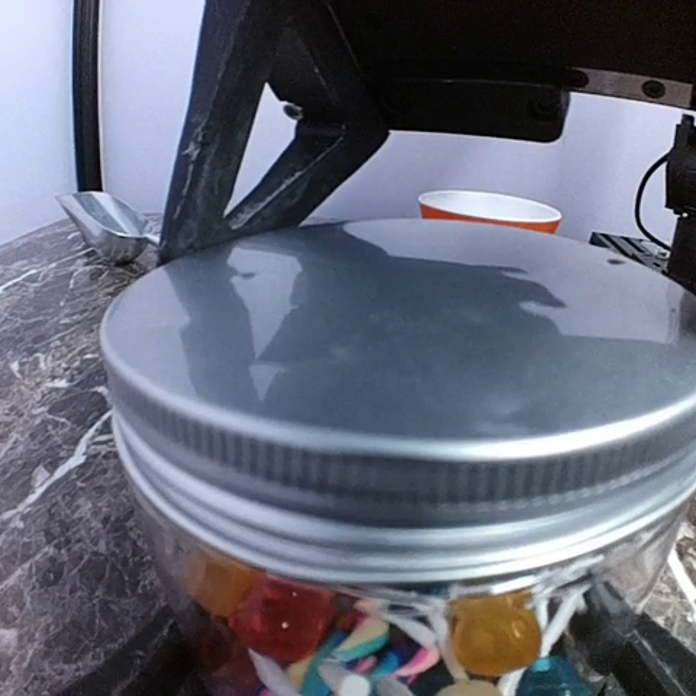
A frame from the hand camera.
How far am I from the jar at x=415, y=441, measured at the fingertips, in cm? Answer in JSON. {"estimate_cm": 7.2}
